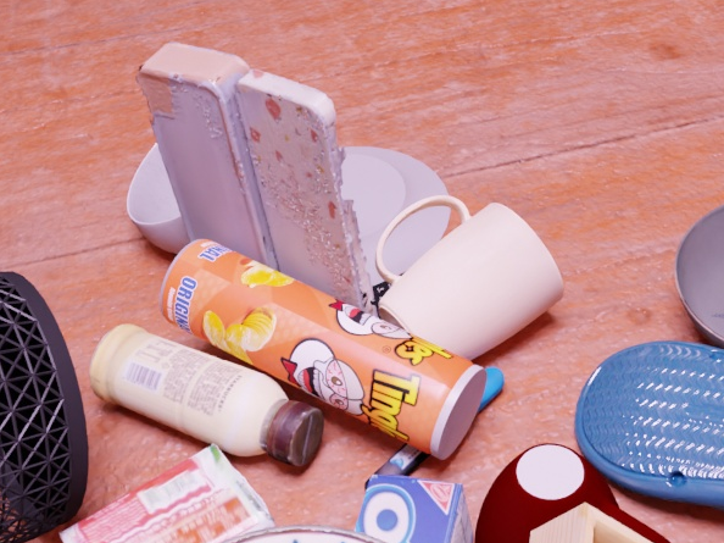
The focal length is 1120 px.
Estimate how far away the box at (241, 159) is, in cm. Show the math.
Edge pixels: (158, 50), (372, 307)
Actual size across the view: about 21.9 cm
Apparent size = sqrt((372 - 158)^2 + (307 - 50)^2) = 334 px
Distance = focal length * actual size / apparent size = 1120 * 21.9 / 334 = 73.4 cm
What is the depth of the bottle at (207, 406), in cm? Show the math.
Edge pixels: (96, 348), (320, 444)
Actual size across the view: about 16.2 cm
Apparent size = sqrt((320 - 96)^2 + (444 - 348)^2) = 244 px
Distance = focal length * actual size / apparent size = 1120 * 16.2 / 244 = 74.4 cm
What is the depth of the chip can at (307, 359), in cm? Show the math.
Edge pixels: (169, 266), (475, 418)
Actual size across the view: about 21.9 cm
Apparent size = sqrt((475 - 169)^2 + (418 - 266)^2) = 342 px
Distance = focal length * actual size / apparent size = 1120 * 21.9 / 342 = 71.7 cm
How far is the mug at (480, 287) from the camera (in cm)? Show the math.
Edge pixels: (379, 274), (561, 274)
Actual size across the view: about 12.2 cm
Apparent size = 561 - 379 = 182 px
Distance = focal length * actual size / apparent size = 1120 * 12.2 / 182 = 75.1 cm
